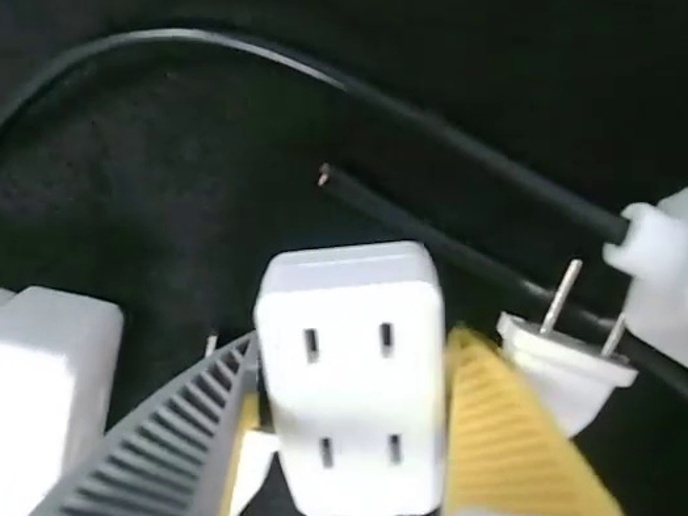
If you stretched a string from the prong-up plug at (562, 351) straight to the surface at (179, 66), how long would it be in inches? 3.3 in
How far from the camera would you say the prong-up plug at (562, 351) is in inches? 4.3 in
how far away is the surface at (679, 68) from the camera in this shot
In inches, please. 4.1 in
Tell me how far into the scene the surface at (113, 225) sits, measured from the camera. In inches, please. 4.4 in
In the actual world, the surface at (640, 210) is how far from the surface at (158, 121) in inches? 3.3 in
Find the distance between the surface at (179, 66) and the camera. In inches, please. 4.0 in
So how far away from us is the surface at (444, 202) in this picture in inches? 4.4 in
